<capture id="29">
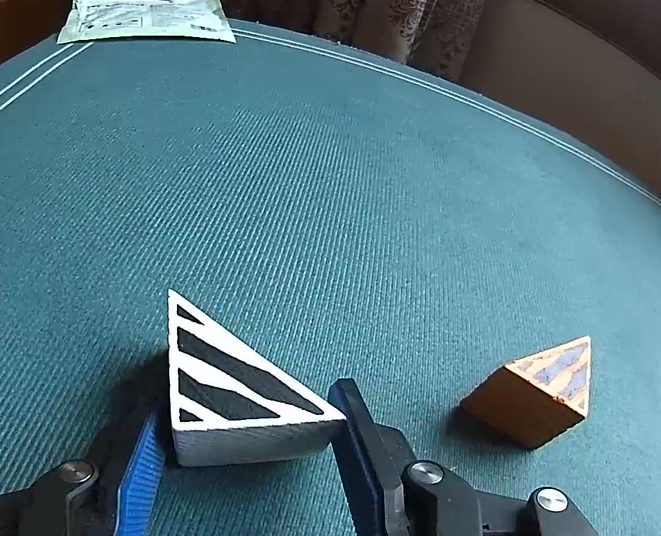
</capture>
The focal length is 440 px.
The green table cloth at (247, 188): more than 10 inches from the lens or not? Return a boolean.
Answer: false
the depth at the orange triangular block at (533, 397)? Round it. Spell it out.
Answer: five inches
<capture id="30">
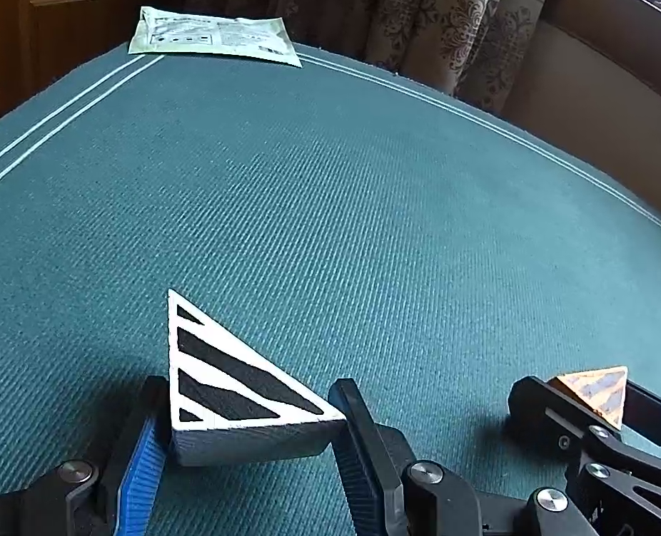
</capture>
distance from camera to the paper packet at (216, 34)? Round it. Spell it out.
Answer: thirteen inches
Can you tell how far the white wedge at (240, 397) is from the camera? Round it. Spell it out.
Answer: four inches
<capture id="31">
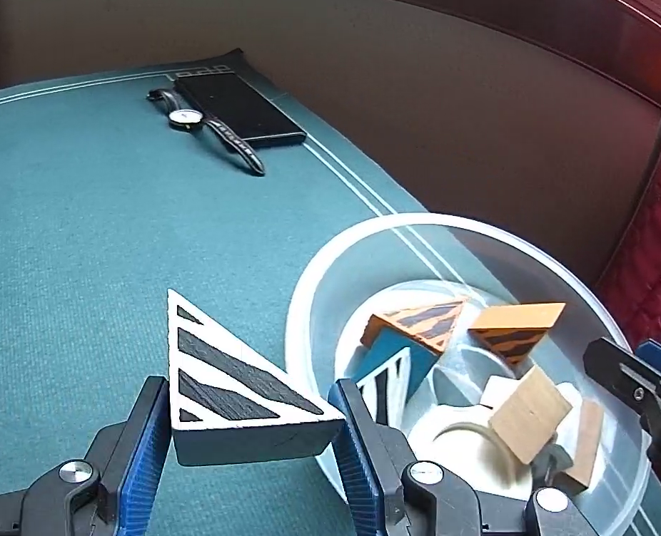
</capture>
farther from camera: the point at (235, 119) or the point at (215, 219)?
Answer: the point at (235, 119)
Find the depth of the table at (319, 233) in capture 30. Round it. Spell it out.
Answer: eight inches
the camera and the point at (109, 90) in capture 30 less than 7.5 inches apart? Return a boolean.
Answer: false
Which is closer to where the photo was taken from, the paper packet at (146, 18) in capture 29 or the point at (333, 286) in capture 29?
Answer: the point at (333, 286) in capture 29
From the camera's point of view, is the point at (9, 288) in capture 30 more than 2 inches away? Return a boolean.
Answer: true
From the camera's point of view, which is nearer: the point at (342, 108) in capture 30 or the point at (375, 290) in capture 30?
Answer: the point at (375, 290) in capture 30
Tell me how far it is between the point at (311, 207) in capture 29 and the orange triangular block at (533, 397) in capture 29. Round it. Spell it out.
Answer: five inches
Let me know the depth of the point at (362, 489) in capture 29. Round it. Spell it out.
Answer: three inches
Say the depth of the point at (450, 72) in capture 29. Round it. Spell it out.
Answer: twenty-four inches
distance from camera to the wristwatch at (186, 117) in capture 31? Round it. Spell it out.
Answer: fourteen inches
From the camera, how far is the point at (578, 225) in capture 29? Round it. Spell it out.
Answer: eleven inches
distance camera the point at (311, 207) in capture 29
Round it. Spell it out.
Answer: eight inches
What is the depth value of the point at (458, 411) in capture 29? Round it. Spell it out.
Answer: six inches
